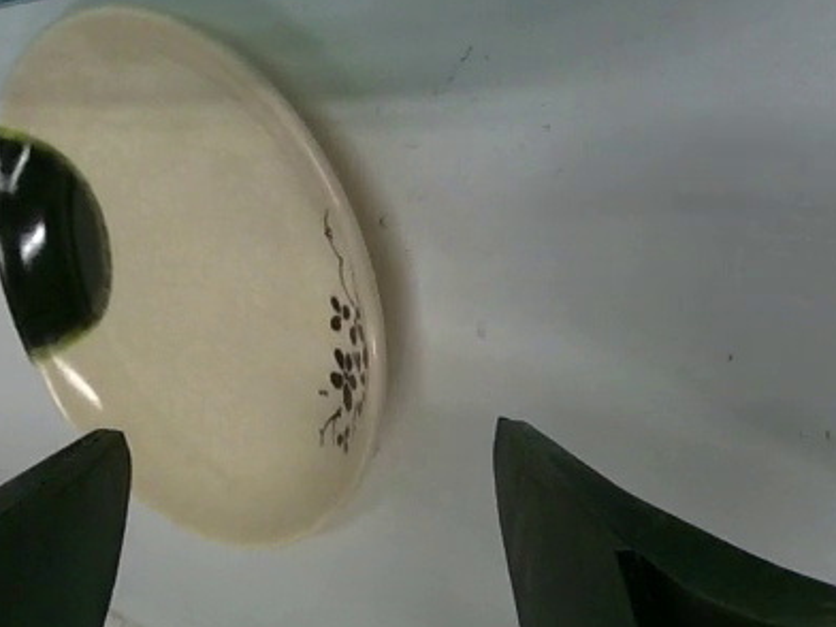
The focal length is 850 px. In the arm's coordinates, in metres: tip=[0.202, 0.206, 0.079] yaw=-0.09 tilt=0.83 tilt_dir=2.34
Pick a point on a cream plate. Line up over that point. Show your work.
Cream plate: pixel (231, 355)
Spot straight below the gripper: (472, 350)
Gap right in the image ~ -0.078 m
Gap up in the image ~ -0.021 m
Image right, in the arm's axes = (cos(yaw), sin(yaw)) = (cos(-0.09), sin(-0.09)) = (0.996, -0.090)
Image up, in the arm's axes = (-sin(yaw), cos(yaw)) = (0.090, 0.996)
Move = gap right * image right + gap up * image up = -0.078 * (0.996, -0.090) + (-0.021) * (0.090, 0.996) = (-0.080, -0.014) m
Target = tip + move = (0.202, 0.206) + (-0.080, -0.014) = (0.122, 0.192) m
Length of the move = sqrt((-0.080)**2 + (-0.014)**2) = 0.081 m
Lined up before moving (within 0.02 m)? 0.081 >= 0.02, so no
